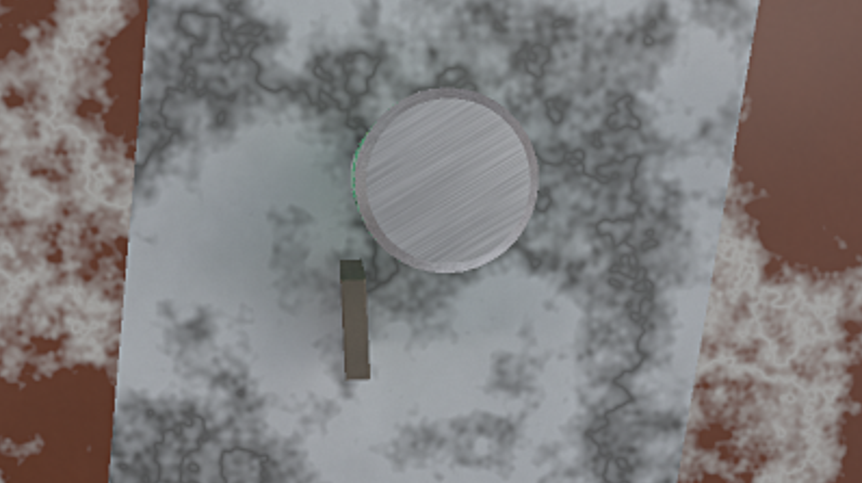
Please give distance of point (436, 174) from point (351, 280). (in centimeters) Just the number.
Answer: 7.6
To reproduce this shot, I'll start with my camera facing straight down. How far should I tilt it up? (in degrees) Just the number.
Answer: 9
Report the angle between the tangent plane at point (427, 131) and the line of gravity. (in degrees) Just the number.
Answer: 90
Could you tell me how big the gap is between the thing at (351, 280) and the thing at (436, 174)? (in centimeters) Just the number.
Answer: 1.7
